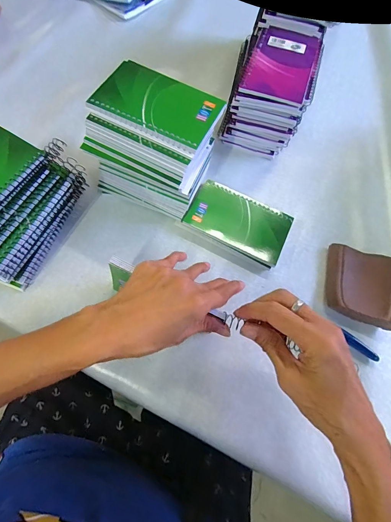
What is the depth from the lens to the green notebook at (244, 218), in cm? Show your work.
Edges: (193, 198), (284, 244)
Actual size across the line of sight ~ 13.8 cm
Apparent size = sqrt((284 - 193)**2 + (244 - 198)**2) = 102 px
Focal length ~ 310 px
Depth = focal length * actual size / apparent size = 310 * 13.8 / 102 = 41.9 cm
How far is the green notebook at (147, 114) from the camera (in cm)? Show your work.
Edges: (104, 81), (212, 132)
Actual size across the line of sight ~ 13.0 cm
Apparent size = sqrt((212 - 104)**2 + (132 - 81)**2) = 119 px
Depth = focal length * actual size / apparent size = 310 * 13.0 / 119 = 33.9 cm
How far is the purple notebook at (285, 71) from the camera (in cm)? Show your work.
Edges: (246, 56), (315, 75)
Actual size across the line of sight ~ 9.4 cm
Apparent size = sqrt((315 - 246)**2 + (75 - 56)**2) = 72 px
Depth = focal length * actual size / apparent size = 310 * 9.4 / 72 = 40.5 cm
